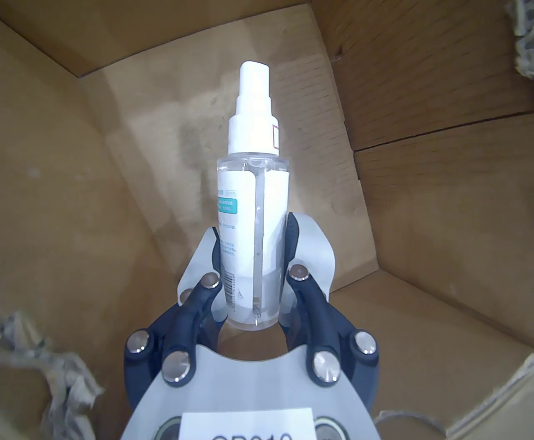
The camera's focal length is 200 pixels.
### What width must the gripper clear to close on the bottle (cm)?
approximately 3.5 centimeters

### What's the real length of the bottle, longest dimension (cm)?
approximately 13.9 centimeters

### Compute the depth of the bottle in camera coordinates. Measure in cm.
approximately 9.3 centimeters

